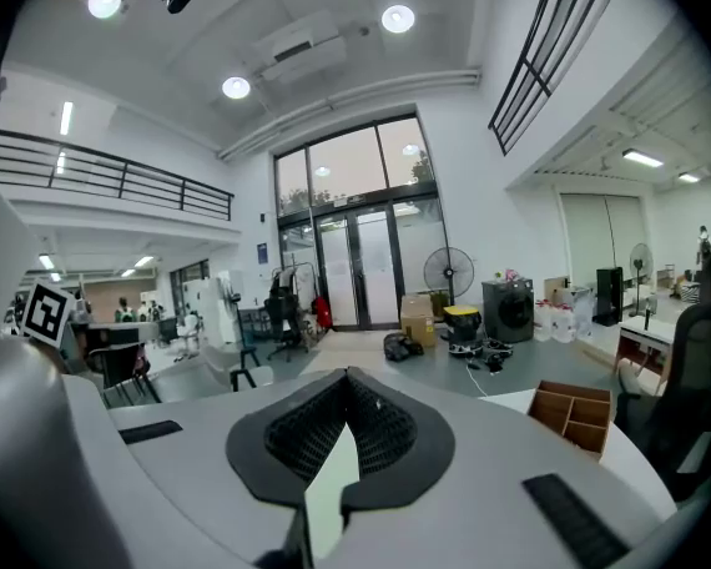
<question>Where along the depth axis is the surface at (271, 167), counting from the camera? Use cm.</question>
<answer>380.6 cm, roughly.</answer>
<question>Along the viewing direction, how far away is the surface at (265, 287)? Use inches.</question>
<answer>It's about 151.4 in away.</answer>
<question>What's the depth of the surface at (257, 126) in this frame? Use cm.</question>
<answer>Its depth is about 339.5 cm.</answer>
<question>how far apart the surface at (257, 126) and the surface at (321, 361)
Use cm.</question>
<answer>I get 535.5 cm.</answer>
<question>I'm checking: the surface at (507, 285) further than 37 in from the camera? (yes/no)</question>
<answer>Yes.</answer>
